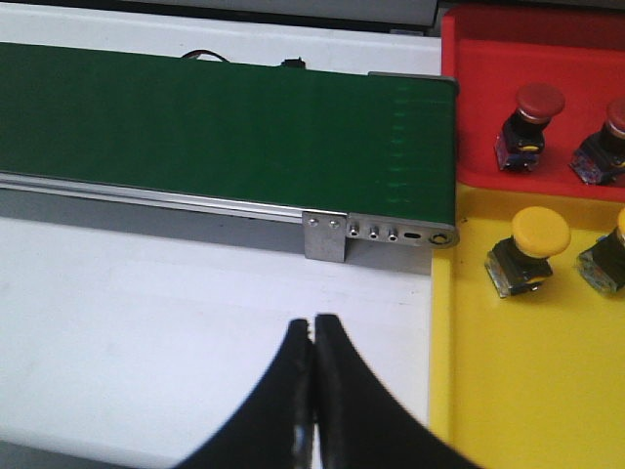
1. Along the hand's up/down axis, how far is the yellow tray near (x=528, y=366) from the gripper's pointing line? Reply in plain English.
Estimate: 14.8 centimeters down.
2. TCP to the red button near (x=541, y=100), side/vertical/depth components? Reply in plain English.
Head 18.0 centimeters right, 2.7 centimeters up and 30.0 centimeters forward.
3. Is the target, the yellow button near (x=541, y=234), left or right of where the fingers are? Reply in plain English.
The yellow button near (x=541, y=234)? right.
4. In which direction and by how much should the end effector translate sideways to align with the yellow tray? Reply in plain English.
Approximately 15.3 centimeters right.
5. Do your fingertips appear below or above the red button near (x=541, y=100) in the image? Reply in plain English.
The fingertips appear below the red button near (x=541, y=100) in the image.
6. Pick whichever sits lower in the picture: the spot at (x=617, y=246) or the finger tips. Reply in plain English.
The finger tips are lower in the picture.
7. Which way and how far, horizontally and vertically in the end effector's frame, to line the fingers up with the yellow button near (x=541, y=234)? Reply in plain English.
The sideways and vertical offset from the gripper's axis to the yellow button near (x=541, y=234) is 14.9 centimeters right and 4.8 centimeters down.
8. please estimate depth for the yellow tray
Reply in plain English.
Roughly 34.9 centimeters from the viewpoint.
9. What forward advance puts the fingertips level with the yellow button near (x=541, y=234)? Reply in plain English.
The yellow button near (x=541, y=234) is 20.1 centimeters ahead.
